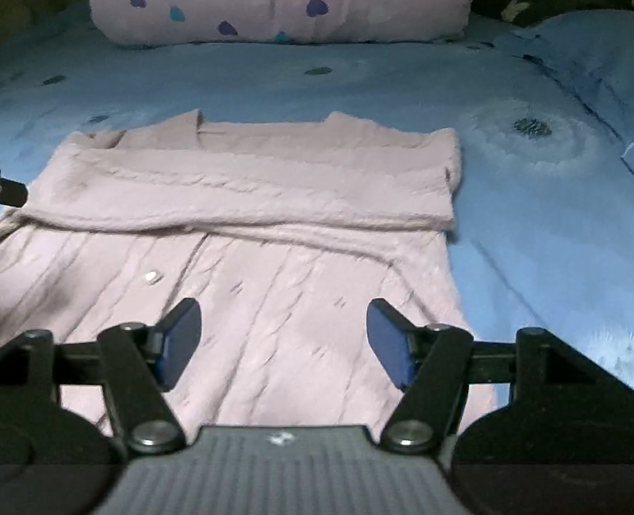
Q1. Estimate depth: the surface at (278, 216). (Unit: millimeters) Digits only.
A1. 347

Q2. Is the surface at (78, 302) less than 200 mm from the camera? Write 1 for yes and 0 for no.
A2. 0

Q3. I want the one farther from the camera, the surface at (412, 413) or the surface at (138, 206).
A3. surface at (138, 206)

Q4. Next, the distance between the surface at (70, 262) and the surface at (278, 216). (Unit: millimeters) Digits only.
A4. 181

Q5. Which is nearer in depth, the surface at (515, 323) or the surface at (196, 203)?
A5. surface at (515, 323)

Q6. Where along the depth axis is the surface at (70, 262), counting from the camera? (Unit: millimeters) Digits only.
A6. 323

